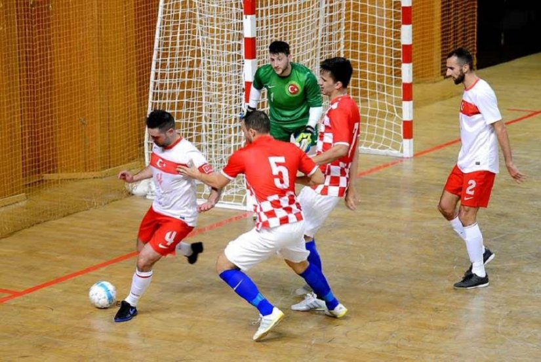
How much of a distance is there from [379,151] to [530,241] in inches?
293

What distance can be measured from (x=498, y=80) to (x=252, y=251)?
23.1m

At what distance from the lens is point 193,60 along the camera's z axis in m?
24.8

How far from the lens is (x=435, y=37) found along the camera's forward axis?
34311 millimetres

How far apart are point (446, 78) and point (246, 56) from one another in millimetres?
16539

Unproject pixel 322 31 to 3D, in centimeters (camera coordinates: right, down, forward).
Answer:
(69, -201, 2371)

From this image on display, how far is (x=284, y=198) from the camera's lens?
40.9 feet

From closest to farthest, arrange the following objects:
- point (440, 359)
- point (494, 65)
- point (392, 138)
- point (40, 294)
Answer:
1. point (440, 359)
2. point (40, 294)
3. point (392, 138)
4. point (494, 65)

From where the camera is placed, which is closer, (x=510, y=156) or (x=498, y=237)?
(x=510, y=156)

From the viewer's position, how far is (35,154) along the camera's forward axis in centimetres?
2198

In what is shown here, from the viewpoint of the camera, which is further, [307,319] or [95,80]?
[95,80]

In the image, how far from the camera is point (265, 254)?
1260cm

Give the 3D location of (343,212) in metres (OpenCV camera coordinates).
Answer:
(0.80, 0.35, 19.39)

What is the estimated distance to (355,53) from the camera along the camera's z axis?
2961 cm

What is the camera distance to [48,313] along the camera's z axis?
46.2 ft

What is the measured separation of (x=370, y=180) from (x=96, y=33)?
12.7 feet

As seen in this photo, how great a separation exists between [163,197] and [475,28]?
23417 mm

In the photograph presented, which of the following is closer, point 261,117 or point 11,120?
point 261,117

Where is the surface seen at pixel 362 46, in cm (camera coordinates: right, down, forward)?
(157, -229, 3026)

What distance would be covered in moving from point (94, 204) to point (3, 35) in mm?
2183

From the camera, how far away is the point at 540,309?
13.9 metres

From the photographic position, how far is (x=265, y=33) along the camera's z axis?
21.9 metres

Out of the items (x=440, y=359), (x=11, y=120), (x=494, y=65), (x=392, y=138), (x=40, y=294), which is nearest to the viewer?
(x=440, y=359)
